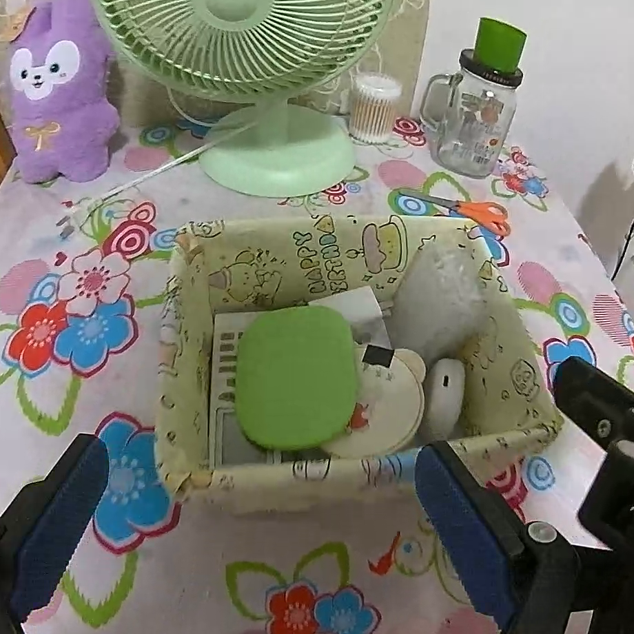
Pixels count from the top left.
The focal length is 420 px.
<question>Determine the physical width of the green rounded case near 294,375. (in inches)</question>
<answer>About 3.0 inches.</answer>
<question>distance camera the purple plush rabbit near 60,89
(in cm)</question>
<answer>Around 35.9 centimeters.</answer>
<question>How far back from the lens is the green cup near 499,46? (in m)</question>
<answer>Looks like 0.306 meters.</answer>
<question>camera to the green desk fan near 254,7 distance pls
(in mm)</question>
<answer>It's about 219 millimeters away.</answer>
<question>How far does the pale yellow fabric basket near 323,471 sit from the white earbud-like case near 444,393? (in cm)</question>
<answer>11.3 centimeters</answer>
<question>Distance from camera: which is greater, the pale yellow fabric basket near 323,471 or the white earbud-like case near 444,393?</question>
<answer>The white earbud-like case lies farther out.</answer>
